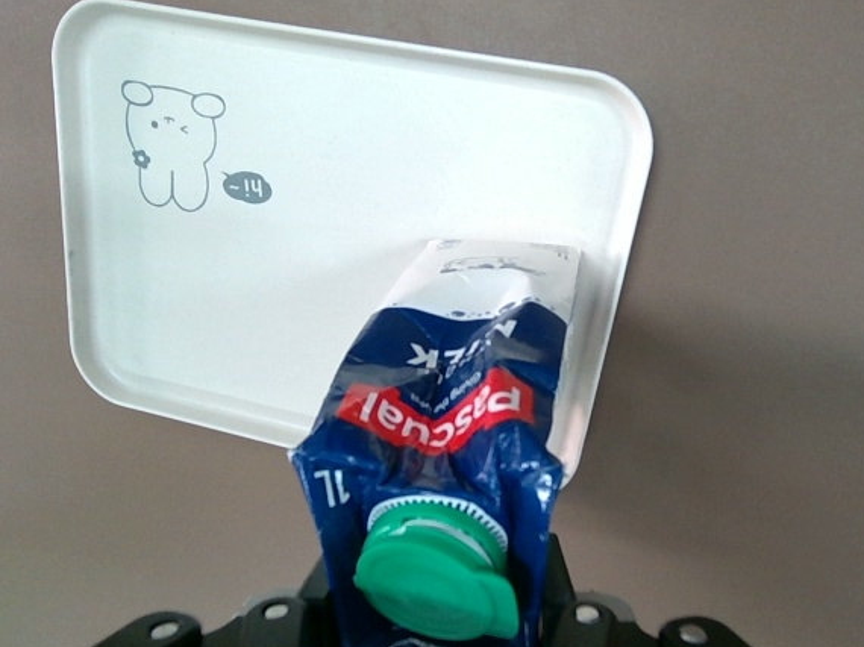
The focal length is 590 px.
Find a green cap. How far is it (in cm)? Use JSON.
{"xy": [431, 570], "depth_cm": 11.1}
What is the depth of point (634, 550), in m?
0.334
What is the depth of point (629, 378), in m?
0.306
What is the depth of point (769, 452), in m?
0.304
